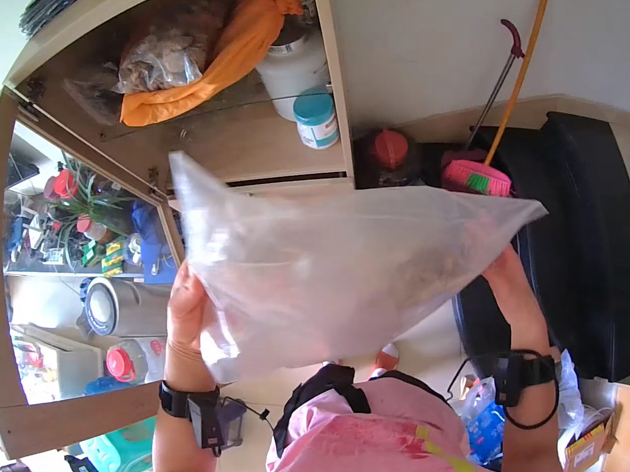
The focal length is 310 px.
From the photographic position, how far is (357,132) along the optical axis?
1.210 metres

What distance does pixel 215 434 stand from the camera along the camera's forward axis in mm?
276

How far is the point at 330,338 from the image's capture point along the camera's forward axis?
36.8cm

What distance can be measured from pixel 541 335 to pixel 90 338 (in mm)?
2447

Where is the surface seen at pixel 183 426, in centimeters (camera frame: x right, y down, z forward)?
(-16.0, 22.9, 30.1)

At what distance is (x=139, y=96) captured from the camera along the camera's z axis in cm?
48.1

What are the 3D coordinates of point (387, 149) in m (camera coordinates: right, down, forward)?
(0.281, -0.335, 1.156)

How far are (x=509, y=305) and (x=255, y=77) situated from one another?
0.895 meters

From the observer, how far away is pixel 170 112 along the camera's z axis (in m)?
0.508

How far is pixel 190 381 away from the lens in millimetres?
304

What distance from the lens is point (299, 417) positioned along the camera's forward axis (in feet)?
1.596

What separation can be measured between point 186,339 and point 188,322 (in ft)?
0.118

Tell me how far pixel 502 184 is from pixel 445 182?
0.320 meters

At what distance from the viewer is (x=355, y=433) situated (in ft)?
1.109

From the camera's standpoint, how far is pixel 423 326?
4.724 ft

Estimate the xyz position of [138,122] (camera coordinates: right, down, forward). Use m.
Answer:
(-0.342, -0.223, 0.505)
